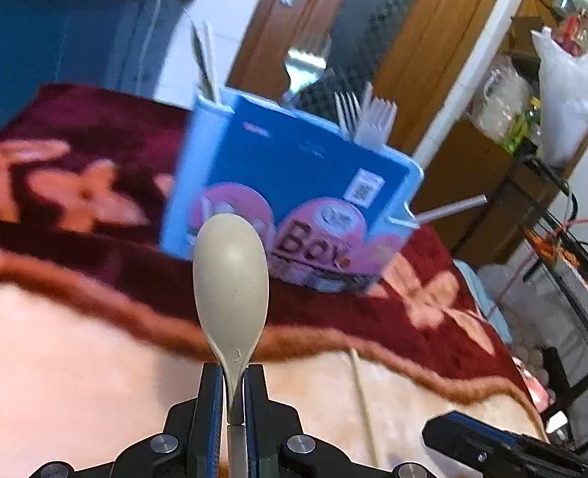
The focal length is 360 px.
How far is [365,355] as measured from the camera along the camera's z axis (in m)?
0.243

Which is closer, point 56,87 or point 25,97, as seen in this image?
point 56,87

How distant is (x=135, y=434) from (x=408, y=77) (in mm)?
1564

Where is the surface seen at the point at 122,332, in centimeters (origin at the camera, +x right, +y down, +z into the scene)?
(-9.0, 4.9, 16.8)

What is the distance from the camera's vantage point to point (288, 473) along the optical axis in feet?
0.230

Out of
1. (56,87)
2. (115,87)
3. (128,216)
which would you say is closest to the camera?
(128,216)

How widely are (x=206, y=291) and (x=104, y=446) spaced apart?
0.086 m

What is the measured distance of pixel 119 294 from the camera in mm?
186

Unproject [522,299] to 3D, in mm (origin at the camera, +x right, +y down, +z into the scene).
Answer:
(457, 100, 592)

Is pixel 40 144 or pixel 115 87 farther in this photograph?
pixel 115 87

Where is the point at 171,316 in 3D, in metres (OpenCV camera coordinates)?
(-0.070, 0.044, 0.192)

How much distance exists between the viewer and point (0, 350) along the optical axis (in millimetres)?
123

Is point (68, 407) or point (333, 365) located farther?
point (333, 365)

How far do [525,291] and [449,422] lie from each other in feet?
1.940

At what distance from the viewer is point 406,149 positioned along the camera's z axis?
1.526 m

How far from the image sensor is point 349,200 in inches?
9.11

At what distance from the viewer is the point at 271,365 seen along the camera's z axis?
19.8 centimetres

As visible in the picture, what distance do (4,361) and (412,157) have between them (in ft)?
5.347

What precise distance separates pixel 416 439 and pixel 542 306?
1.857 ft

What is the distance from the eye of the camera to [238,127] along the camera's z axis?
19.2cm

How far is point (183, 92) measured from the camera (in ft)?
4.747

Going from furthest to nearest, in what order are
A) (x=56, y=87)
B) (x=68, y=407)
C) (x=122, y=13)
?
(x=122, y=13) → (x=56, y=87) → (x=68, y=407)

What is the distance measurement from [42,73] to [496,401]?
0.998 meters
